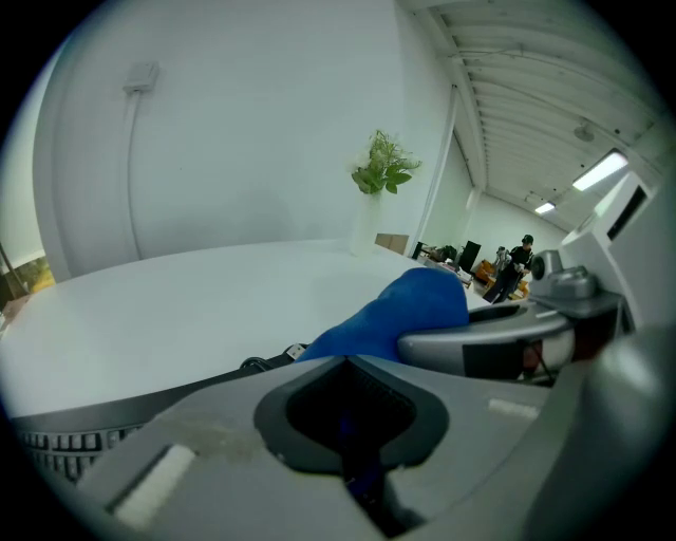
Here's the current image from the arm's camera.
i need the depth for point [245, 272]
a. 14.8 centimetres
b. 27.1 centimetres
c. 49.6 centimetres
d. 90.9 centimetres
b
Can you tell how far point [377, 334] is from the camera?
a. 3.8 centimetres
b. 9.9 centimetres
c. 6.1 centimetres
b
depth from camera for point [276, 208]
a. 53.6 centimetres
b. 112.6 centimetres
a
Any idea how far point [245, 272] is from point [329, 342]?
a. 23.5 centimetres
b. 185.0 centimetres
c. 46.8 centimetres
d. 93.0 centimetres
a
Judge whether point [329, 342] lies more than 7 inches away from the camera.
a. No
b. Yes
a
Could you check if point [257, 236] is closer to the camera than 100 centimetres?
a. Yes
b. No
a
